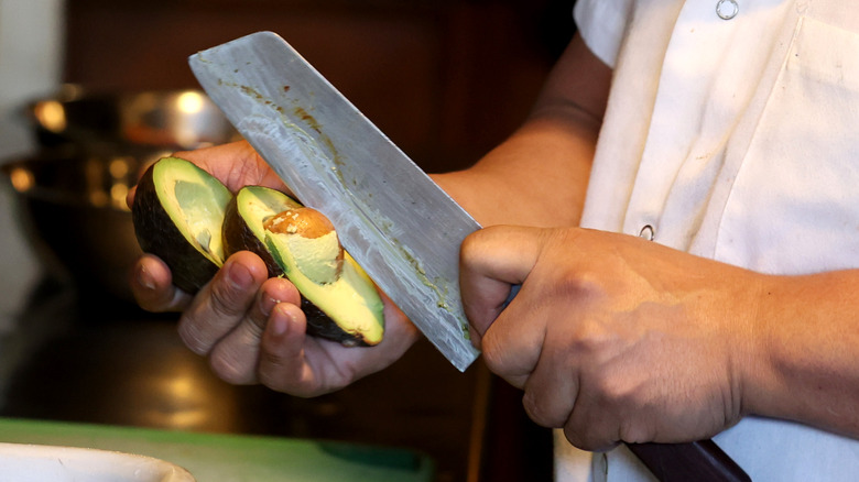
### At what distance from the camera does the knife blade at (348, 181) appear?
From the lens, the knife blade at (348, 181) is about 62 cm away.

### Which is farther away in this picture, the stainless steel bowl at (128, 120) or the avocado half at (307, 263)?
Comparing the stainless steel bowl at (128, 120) with the avocado half at (307, 263), the object at greater depth is the stainless steel bowl.

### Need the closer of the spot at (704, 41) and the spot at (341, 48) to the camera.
Weighing the spot at (704, 41) against the spot at (341, 48) for camera distance, the nearer is the spot at (704, 41).

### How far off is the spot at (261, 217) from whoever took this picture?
From where the picture was taken, the spot at (261, 217) is about 62 cm away.

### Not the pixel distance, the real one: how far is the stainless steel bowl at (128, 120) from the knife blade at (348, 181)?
The direct distance between the stainless steel bowl at (128, 120) and the knife blade at (348, 181) works out to 86 cm.

